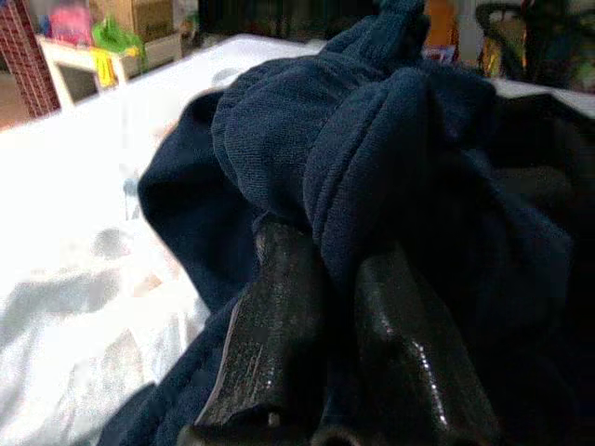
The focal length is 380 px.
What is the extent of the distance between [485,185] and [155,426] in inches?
4.07

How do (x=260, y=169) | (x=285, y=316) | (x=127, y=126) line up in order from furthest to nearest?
(x=127, y=126), (x=260, y=169), (x=285, y=316)

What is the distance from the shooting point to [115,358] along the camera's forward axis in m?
0.165

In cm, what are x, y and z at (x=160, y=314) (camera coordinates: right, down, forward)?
(-6.3, 4.3, 17.2)

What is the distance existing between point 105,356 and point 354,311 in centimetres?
14.2

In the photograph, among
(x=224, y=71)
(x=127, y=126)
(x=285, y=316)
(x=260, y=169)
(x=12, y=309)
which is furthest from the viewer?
(x=224, y=71)

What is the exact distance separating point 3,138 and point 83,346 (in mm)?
308

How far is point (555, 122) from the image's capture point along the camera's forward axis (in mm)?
257

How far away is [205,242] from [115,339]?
82mm

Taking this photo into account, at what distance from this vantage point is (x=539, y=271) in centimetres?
10.1

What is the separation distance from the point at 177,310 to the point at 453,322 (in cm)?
13.7

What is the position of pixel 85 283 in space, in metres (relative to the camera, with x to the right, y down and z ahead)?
(-0.103, 0.031, 0.183)

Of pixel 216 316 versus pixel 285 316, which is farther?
pixel 216 316

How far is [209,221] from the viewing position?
12.3 centimetres

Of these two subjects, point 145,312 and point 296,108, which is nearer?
point 296,108

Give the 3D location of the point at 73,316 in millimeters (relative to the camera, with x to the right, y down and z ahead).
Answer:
(-106, 46, 177)

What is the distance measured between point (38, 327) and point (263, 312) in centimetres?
16.1

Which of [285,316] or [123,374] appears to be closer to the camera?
[285,316]

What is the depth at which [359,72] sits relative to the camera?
10.4cm

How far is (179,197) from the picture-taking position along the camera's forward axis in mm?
122

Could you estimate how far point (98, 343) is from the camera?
16.8 centimetres

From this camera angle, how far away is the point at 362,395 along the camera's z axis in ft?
0.236

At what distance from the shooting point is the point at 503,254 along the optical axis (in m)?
0.101
